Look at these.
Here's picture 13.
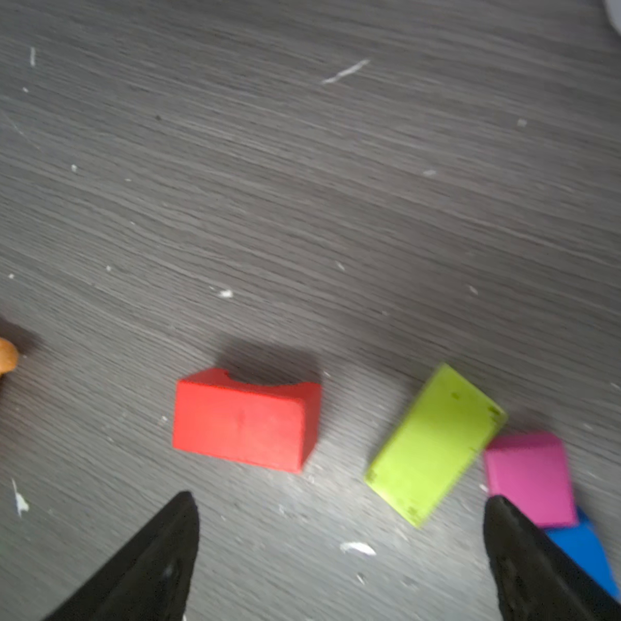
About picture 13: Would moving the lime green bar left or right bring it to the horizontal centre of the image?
left
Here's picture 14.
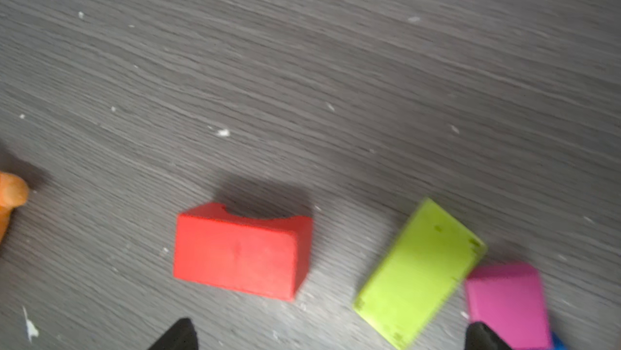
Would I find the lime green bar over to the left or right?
right
